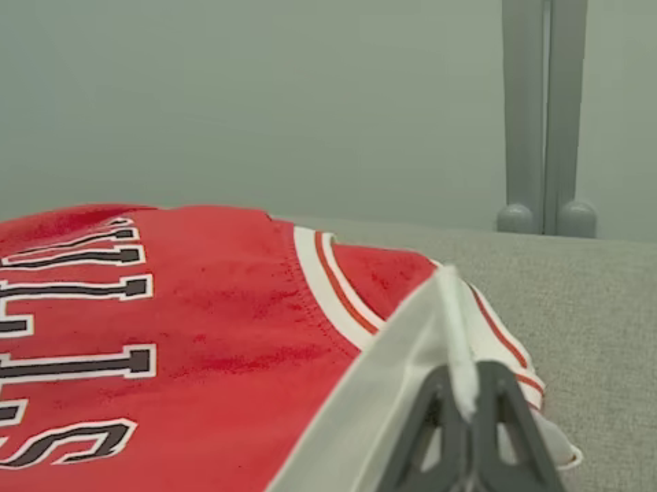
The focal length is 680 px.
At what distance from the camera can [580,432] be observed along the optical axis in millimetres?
223

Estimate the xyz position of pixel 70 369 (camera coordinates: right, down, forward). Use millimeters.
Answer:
(-94, 47, 265)

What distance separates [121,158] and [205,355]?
497 mm

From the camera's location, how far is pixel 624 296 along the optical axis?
291 millimetres

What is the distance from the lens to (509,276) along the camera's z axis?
318 mm

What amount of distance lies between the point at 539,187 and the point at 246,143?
0.270m

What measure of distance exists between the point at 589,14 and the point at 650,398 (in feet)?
1.190

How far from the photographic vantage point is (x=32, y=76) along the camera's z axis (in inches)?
27.84

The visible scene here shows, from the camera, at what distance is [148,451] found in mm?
232

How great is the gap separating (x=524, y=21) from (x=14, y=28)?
18.20 inches

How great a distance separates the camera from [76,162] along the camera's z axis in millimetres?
742

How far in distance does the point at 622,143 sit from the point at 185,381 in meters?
0.428

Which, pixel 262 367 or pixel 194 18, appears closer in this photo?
pixel 262 367

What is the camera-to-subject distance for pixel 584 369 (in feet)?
0.822

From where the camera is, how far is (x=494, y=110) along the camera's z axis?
553mm

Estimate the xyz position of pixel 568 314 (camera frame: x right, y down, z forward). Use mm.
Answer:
(106, 29, 284)

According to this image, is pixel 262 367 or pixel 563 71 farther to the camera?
pixel 563 71

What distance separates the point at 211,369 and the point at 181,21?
433 millimetres

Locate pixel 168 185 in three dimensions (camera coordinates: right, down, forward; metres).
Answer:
(-0.154, -0.057, 0.714)

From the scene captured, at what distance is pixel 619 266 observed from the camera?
12.54 inches
